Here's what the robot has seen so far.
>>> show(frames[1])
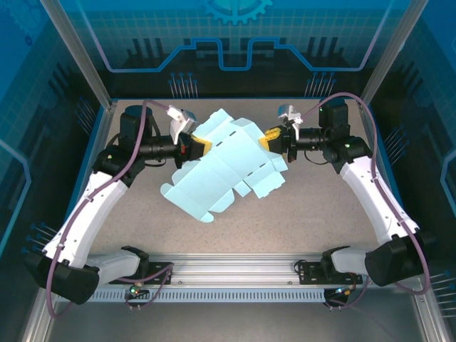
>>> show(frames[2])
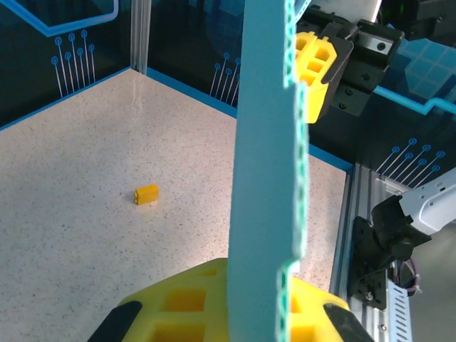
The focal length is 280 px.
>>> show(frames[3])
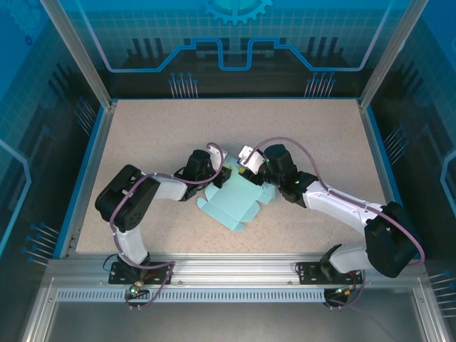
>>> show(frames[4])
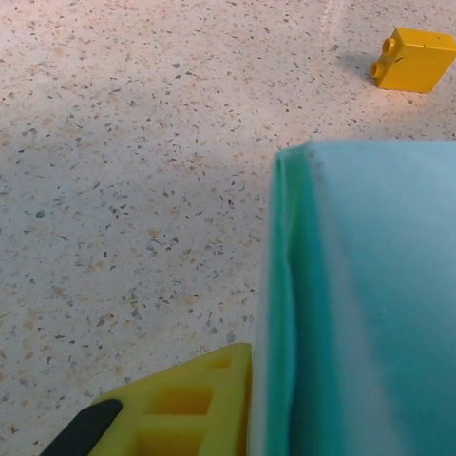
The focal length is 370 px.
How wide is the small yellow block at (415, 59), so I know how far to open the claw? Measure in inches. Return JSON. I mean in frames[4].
{"result_in": 1.7}

